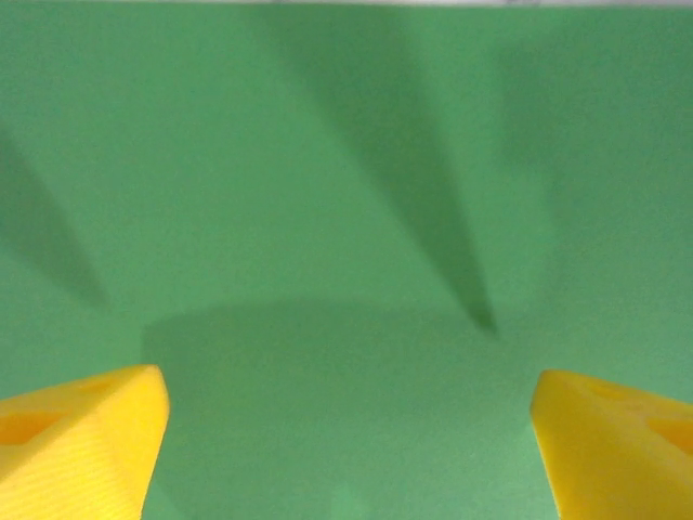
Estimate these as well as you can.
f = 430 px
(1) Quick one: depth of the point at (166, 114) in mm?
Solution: Roughly 88 millimetres
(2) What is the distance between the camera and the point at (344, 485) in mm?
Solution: Roughly 105 millimetres
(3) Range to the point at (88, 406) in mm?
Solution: Roughly 70 millimetres
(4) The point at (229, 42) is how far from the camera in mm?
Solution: Roughly 85 millimetres
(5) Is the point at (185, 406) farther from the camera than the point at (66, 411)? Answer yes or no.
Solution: Yes
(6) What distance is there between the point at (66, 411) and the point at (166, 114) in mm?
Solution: Roughly 59 millimetres
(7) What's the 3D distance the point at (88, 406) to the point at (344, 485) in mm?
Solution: Roughly 63 millimetres
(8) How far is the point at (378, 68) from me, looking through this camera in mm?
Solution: Roughly 85 millimetres
